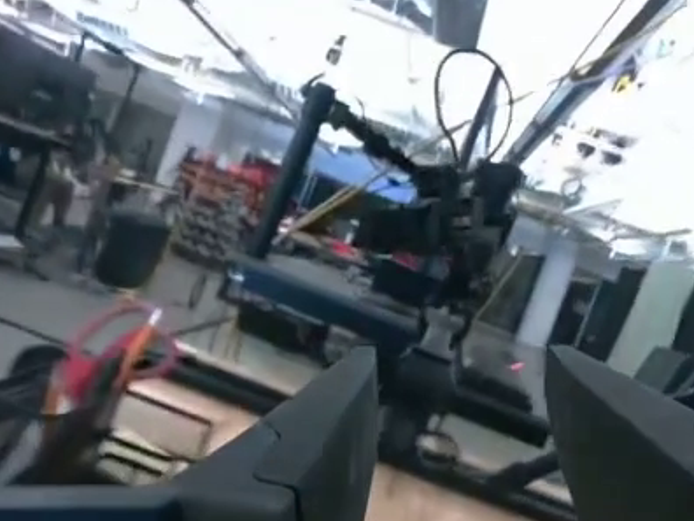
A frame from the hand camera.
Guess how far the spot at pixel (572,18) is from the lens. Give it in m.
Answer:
2.959 meters
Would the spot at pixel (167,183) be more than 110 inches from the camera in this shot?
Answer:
yes
